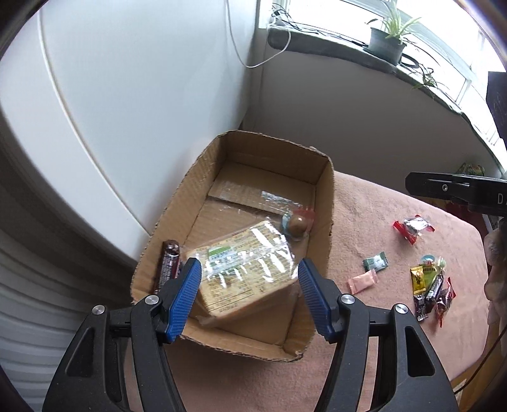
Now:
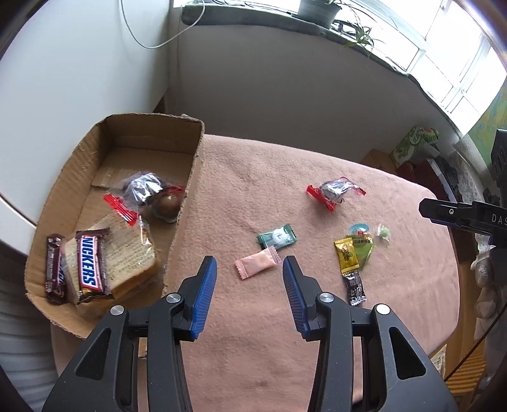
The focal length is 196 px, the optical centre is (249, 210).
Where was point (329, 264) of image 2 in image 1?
[406, 286]
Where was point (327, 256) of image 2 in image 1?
[405, 279]
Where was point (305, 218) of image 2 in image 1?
[392, 247]
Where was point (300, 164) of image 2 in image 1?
[388, 201]
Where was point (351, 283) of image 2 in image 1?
[419, 302]
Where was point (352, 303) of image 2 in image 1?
[419, 318]
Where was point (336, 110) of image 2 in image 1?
[399, 145]
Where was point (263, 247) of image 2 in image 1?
[367, 269]
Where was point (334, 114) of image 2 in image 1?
[397, 149]
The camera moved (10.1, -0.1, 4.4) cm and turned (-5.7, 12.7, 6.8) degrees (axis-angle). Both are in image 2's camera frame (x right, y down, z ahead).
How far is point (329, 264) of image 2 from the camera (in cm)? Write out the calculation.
Same point in image 1: (406, 286)
Lens distortion: too large to triangulate
Depth by eye ~ 23.0 cm
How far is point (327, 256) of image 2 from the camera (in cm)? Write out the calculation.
Same point in image 1: (405, 279)
Lens distortion: too large to triangulate
Depth by eye ~ 23.5 cm
